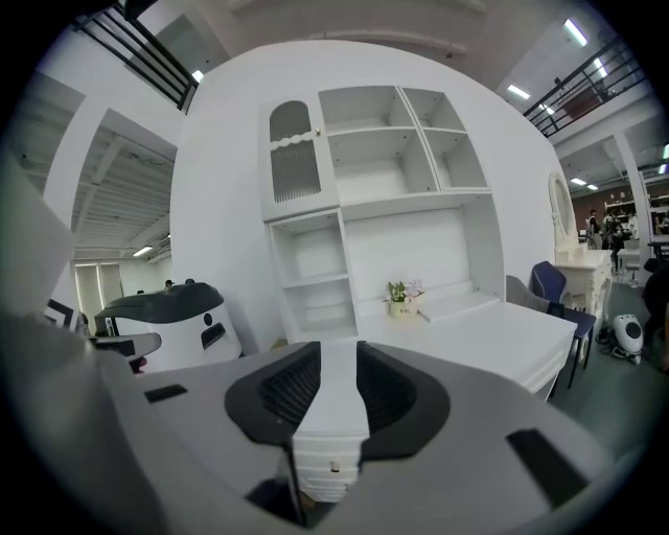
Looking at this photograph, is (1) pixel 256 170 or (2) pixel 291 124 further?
(1) pixel 256 170

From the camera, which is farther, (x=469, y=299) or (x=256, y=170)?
(x=256, y=170)

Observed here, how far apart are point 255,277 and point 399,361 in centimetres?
90.3

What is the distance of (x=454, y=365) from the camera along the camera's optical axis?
0.203ft

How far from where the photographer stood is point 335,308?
0.800 meters

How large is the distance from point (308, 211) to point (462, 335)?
2.273 feet

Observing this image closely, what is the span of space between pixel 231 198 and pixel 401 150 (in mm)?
999

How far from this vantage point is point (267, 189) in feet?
1.783

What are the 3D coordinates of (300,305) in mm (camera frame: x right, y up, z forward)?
(-179, -185, 734)

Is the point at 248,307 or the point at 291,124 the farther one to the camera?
the point at 248,307

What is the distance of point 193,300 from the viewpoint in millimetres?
492

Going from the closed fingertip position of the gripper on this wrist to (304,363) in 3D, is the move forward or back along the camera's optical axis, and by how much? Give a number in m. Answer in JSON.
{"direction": "back", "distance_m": 0.021}

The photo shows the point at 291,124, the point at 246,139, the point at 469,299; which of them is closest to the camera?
the point at 291,124

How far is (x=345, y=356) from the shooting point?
47.3cm

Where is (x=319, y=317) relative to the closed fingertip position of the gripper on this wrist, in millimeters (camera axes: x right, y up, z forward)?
(-91, -209, 697)

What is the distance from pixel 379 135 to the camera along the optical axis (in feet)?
1.826

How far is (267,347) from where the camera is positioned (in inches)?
33.53

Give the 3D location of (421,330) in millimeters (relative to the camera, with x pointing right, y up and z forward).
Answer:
(320, -244, 541)

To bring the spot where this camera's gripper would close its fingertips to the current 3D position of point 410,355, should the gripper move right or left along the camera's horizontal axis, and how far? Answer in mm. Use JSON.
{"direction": "right", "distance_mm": 49}

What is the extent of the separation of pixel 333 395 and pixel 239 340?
2.731 ft

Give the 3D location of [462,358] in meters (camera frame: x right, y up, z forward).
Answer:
(0.341, -0.252, 0.332)

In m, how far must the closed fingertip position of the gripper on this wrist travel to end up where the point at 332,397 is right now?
0.324

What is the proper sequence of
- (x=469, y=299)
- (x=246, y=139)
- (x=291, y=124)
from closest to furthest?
(x=291, y=124), (x=469, y=299), (x=246, y=139)

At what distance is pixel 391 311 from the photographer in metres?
0.729

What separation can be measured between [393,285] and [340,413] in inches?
25.40

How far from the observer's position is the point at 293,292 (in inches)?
26.52

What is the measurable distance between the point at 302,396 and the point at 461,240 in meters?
1.030
